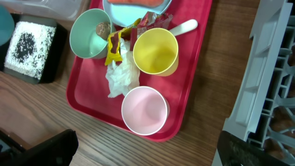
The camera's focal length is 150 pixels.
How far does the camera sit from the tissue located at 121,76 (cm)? 29.2 cm
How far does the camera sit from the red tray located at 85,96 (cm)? 38.0 cm
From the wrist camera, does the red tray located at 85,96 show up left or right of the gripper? Left
